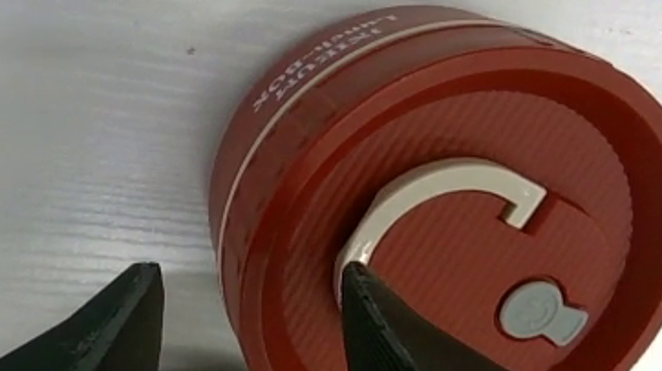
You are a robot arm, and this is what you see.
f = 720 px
From the jaws, how far left or right is the round red ribbed plastic lid in centimetres? Reply in plain English.
Should be 4.6 centimeters right.
Estimate how much forward motion is left before the fingertips draw level with the round red ribbed plastic lid. In centimetres, please. Reply in plain English.
Estimated 2.8 centimeters.
